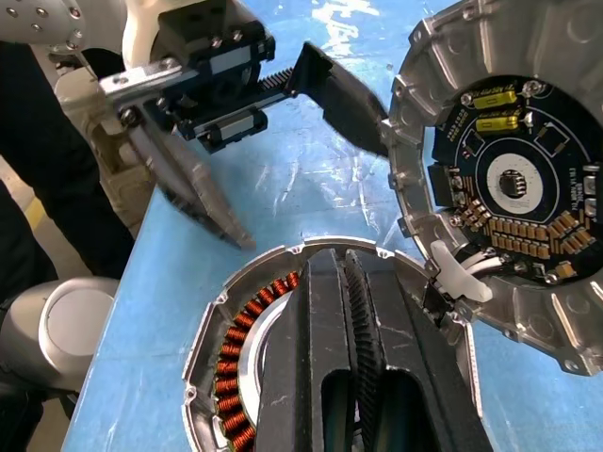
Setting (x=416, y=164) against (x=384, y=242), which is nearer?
(x=416, y=164)

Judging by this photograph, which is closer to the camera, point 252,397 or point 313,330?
point 313,330

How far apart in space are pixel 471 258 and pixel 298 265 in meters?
0.066

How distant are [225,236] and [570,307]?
111 mm

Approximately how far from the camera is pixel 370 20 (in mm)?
360

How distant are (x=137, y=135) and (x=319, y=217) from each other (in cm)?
9.9

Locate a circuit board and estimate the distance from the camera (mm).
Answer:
[513, 179], 92 mm

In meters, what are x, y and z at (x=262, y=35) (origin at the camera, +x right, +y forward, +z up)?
(-0.015, 0.160, 0.084)

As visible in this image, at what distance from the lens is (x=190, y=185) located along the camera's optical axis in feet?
0.468

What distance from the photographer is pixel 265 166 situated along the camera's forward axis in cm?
23.9

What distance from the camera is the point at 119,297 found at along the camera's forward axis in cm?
19.2

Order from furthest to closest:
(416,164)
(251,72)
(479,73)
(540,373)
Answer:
(251,72) > (540,373) > (416,164) > (479,73)

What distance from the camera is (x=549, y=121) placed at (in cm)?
8.0

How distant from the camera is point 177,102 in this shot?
16.3 centimetres

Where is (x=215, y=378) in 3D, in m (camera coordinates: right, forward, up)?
(-0.029, 0.131, -0.052)

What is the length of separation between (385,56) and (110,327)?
285 millimetres

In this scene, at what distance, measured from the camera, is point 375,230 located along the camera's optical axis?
0.637ft

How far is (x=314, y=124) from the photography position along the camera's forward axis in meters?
0.260
